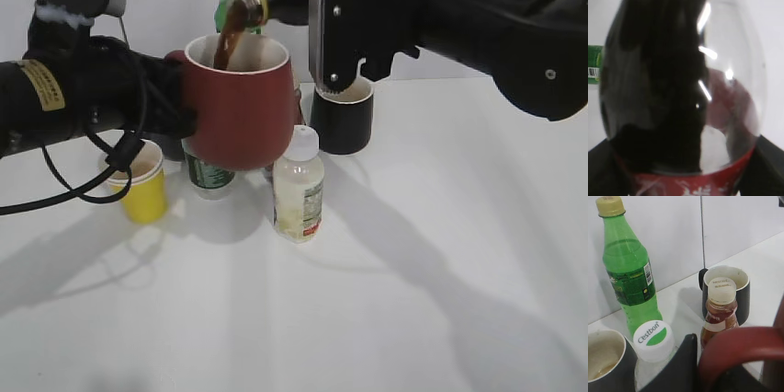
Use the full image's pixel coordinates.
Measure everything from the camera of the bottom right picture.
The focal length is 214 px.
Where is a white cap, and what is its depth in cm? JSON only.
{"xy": [653, 348], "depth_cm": 16.7}
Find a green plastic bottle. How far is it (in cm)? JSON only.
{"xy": [628, 279], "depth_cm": 29.0}
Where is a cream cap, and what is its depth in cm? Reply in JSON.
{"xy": [722, 292], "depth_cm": 23.5}
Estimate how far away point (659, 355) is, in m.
0.172
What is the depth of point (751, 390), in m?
0.069
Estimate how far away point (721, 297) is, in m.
0.237
